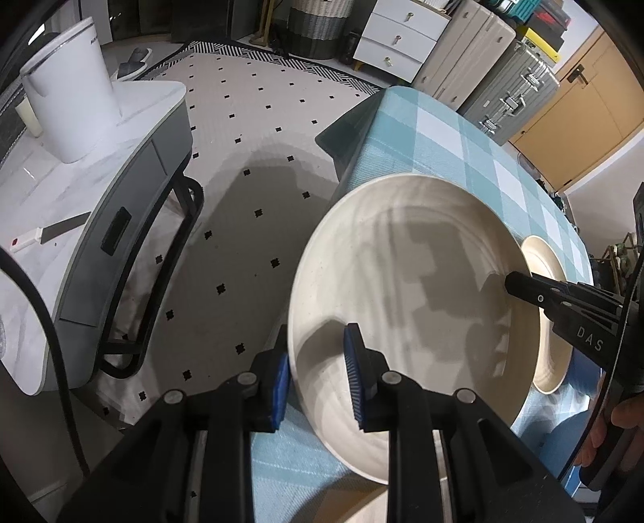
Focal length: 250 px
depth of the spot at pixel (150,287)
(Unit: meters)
around 0.520 m

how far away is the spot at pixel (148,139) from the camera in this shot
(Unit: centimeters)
around 27.7 cm

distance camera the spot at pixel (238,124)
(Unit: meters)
around 0.738 m

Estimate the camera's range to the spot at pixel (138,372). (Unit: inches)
around 17.7 in

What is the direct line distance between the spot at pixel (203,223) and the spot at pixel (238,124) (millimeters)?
around 408 mm

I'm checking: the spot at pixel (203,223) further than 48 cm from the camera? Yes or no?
yes

